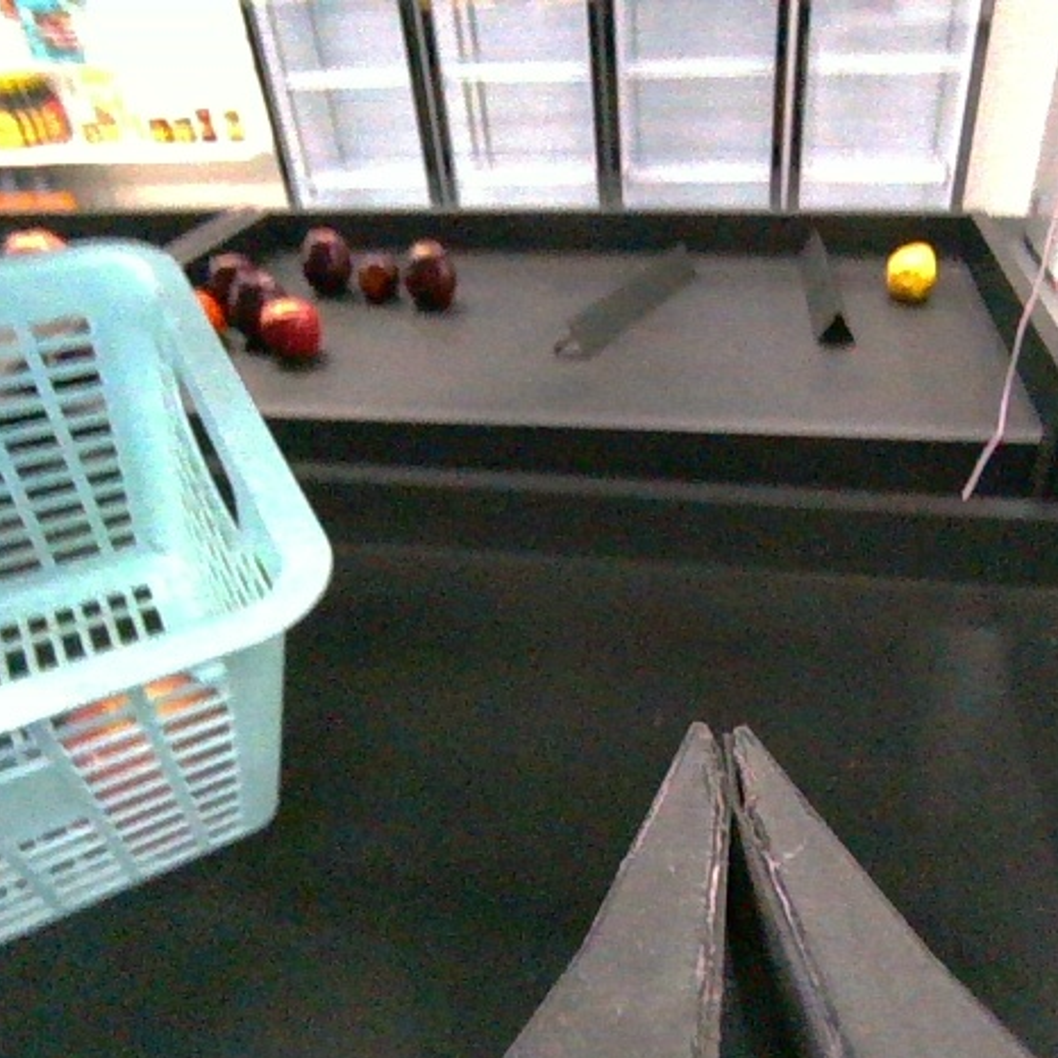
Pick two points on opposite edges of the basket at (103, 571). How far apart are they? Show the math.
Actual size ~ 30.7 cm
Edge pixels: (126, 244), (126, 888)
Size in the image = 888 - 244 = 644 px
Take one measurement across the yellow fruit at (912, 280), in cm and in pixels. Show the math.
Actual size ~ 9.0 cm
Edge pixels: (912, 241), (912, 305)
Size in the image = 305 - 241 = 64 px
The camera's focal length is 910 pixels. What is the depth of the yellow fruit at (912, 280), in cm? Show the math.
Distance from the camera = focal length * actual size / size in the image = 910 * 9.0 / 64 = 128.0 cm
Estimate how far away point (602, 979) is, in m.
0.063
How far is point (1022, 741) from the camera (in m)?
0.613
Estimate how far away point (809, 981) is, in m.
0.065
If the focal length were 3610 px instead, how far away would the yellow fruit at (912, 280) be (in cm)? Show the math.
Distance from the camera = focal length * actual size / size in the image = 3610 * 9.0 / 64 = 507.7 cm
